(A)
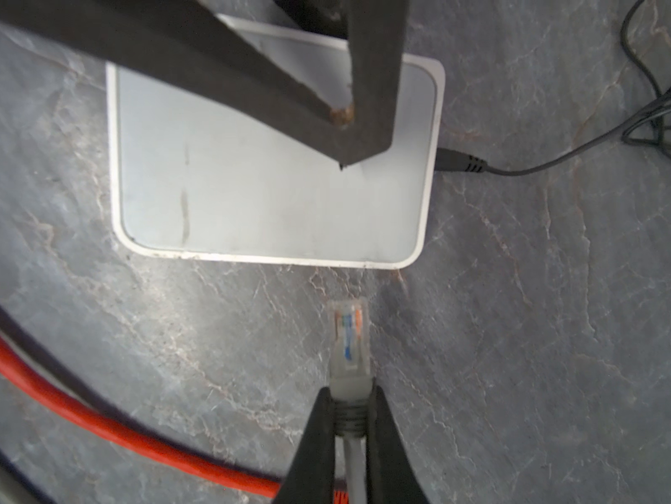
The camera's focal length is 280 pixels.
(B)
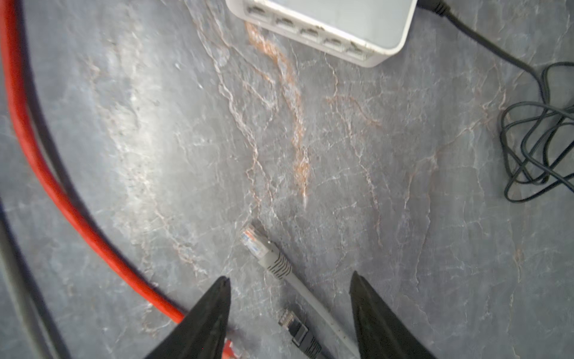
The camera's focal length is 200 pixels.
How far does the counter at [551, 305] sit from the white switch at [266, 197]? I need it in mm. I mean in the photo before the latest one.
154 millimetres

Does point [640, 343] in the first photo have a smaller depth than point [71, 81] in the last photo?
no

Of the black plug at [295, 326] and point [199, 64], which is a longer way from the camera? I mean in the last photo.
the black plug at [295, 326]

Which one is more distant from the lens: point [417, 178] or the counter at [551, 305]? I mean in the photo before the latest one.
the counter at [551, 305]

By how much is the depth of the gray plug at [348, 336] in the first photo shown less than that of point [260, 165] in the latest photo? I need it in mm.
49 millimetres

